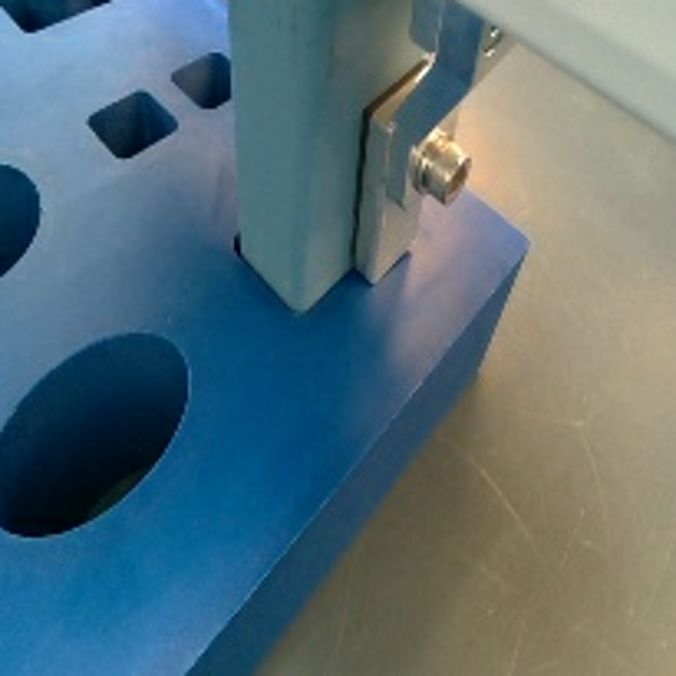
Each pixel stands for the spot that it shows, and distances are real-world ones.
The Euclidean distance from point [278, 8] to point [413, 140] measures 4 centimetres.
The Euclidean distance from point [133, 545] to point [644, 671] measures 14 centimetres.
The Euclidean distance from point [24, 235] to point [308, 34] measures 12 centimetres.
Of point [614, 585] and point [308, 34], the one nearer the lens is point [308, 34].
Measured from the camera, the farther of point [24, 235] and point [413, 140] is point [24, 235].
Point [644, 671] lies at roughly 15 centimetres from the camera.
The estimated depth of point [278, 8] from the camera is 9 centimetres.
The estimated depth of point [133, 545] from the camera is 10 centimetres.
